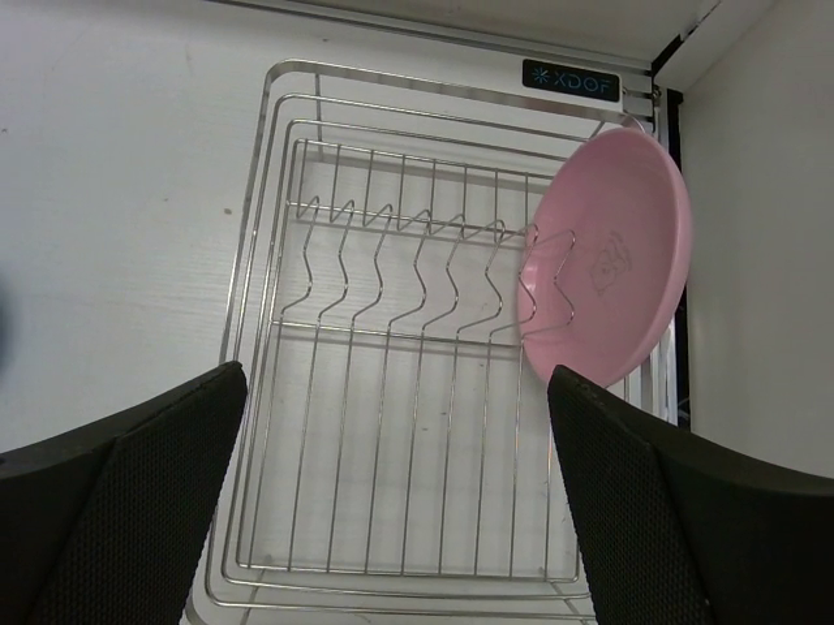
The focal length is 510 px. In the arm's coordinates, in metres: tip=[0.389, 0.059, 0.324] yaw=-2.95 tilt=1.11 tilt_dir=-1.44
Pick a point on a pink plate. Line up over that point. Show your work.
Pink plate: pixel (613, 222)
Where the gripper would land: (365, 415)
Gap right in the picture ≈ 0.179 m
Gap up in the picture ≈ 0.142 m
Picture right, in the arm's axes = (cos(yaw), sin(yaw)) = (cos(-2.95), sin(-2.95)) = (-0.982, -0.190)
Picture up, in the arm's axes = (-sin(yaw), cos(yaw)) = (0.190, -0.982)
Move = gap right × picture right + gap up × picture up = 0.179 × (-0.982, -0.190) + 0.142 × (0.190, -0.982) = (-0.149, -0.173) m
New position = tip + move = (0.389, 0.059) + (-0.149, -0.173) = (0.240, -0.114) m
Distance to move = √((-0.149)² + (-0.173)²) = 0.228 m
Lined up before the move (within 0.02 m)? 0.228 ≥ 0.02, so no
